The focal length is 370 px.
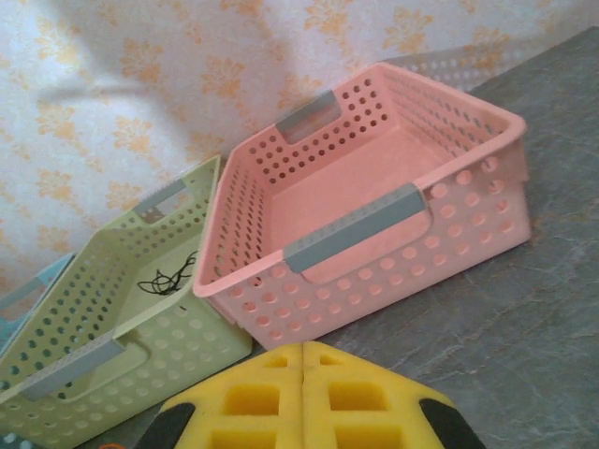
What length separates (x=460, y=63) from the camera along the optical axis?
432 mm

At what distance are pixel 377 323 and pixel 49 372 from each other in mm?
220

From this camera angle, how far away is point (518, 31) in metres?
0.416

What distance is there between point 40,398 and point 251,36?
1.292ft

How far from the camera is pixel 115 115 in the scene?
458 millimetres

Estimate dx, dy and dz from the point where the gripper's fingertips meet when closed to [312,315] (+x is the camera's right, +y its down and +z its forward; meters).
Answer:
(0.005, 0.027, 0.147)

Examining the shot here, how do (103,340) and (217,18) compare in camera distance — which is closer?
(103,340)

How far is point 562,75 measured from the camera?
1.190 ft

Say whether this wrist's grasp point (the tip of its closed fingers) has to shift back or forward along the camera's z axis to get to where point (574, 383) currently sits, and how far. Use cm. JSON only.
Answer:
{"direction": "forward", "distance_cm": 6.7}

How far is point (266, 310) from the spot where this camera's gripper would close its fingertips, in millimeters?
143

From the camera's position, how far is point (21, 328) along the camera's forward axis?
33.7 cm

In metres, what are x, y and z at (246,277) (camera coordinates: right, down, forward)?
(-0.032, 0.031, 0.205)

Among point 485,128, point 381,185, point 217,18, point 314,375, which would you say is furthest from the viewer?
point 217,18

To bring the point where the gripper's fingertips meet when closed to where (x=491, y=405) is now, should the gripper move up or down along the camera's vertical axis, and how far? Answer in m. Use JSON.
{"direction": "down", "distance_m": 0.051}

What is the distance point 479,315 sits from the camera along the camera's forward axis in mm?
209

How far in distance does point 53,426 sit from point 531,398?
0.325 metres

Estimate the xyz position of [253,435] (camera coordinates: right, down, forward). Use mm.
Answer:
(-8, 35, 59)

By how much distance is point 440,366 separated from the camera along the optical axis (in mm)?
197

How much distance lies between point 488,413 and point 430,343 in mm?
48

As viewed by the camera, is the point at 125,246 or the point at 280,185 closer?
the point at 280,185

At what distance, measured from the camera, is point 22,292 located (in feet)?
1.560

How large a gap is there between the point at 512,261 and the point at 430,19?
1.029 feet

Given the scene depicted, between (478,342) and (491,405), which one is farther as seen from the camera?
(478,342)

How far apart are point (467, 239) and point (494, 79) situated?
0.310 metres

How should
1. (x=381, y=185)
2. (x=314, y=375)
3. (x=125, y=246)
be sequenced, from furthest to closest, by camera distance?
(x=125, y=246) > (x=381, y=185) > (x=314, y=375)

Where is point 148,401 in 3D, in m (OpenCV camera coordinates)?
(-0.121, 0.141, 0.282)

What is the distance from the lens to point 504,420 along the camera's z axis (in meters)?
0.163
